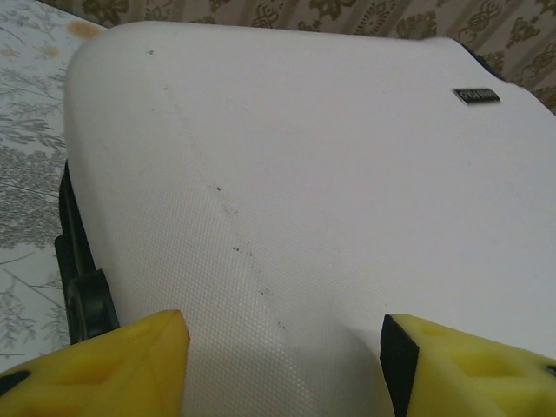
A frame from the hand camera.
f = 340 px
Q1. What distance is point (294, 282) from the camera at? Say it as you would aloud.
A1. one hundred seven millimetres

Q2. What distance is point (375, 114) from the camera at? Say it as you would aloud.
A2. one hundred seventy-five millimetres

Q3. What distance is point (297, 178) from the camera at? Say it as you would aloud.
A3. one hundred thirty-three millimetres

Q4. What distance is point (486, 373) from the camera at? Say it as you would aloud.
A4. seventy-one millimetres

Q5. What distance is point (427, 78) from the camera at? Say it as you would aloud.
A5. two hundred twenty-one millimetres

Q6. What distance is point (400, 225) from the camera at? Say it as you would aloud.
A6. one hundred thirty-six millimetres

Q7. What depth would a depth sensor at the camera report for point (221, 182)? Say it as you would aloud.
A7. one hundred nineteen millimetres

